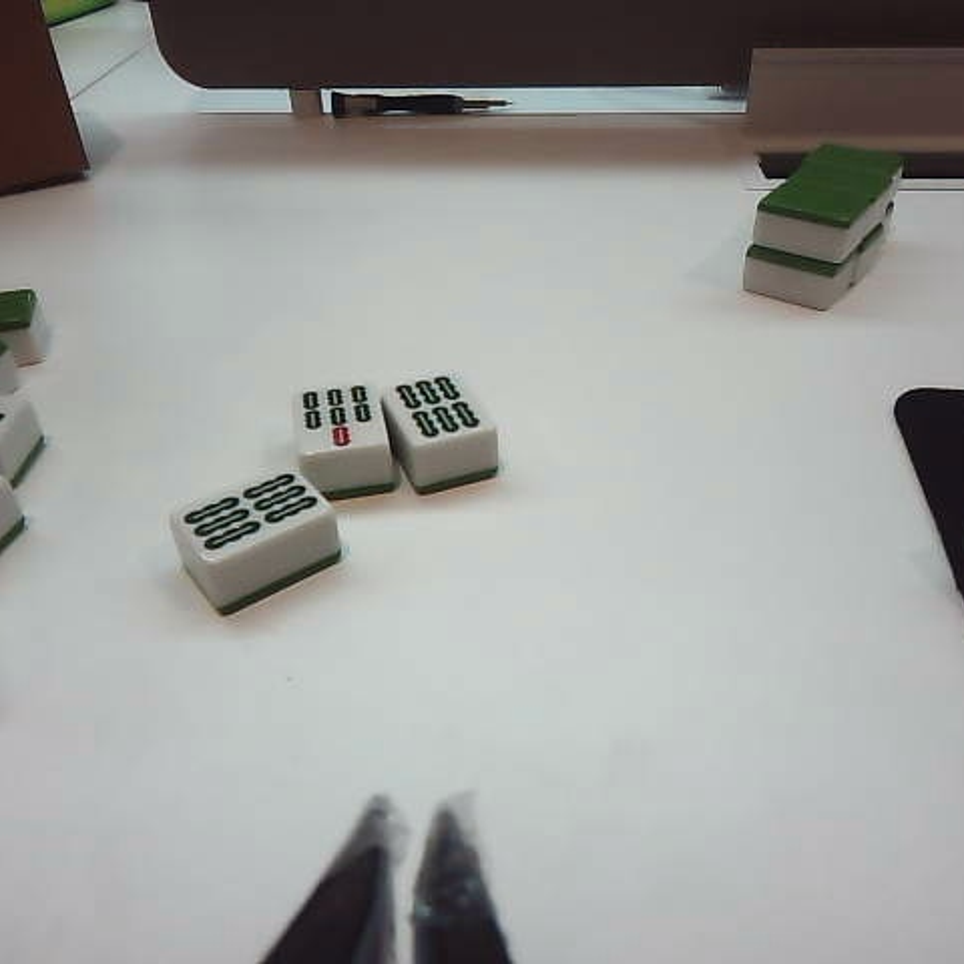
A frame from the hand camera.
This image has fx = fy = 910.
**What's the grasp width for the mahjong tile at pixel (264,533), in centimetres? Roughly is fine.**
5 centimetres

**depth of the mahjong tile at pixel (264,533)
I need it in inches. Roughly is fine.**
11 inches

